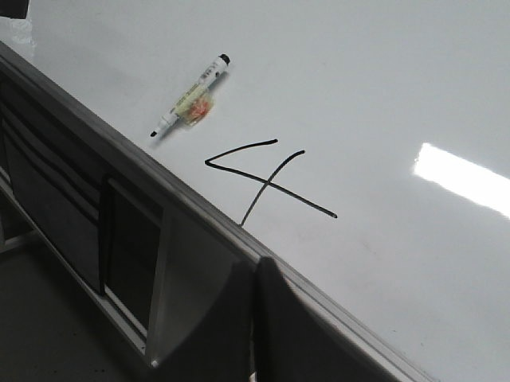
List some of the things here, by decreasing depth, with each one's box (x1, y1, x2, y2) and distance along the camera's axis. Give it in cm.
1. white marker: [151, 54, 230, 137], 47.7 cm
2. small candy wrapper: [182, 91, 214, 126], 47.0 cm

